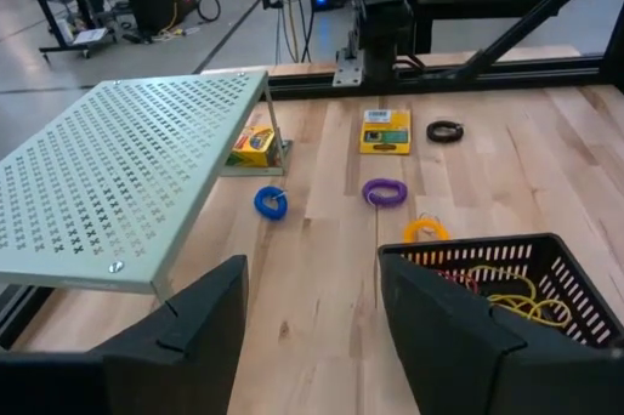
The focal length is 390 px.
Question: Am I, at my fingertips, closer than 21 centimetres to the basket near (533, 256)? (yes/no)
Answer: No

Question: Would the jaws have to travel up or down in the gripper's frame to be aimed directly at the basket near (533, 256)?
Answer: Down

